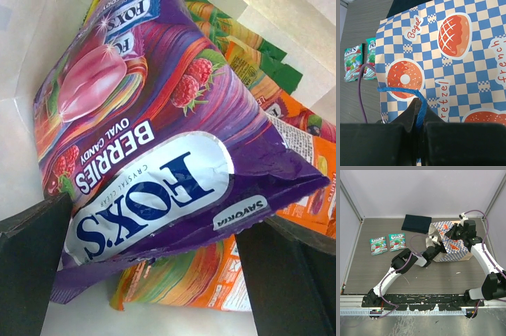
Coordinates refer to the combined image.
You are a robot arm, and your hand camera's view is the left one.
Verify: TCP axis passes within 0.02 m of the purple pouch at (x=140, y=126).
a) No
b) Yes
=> a)
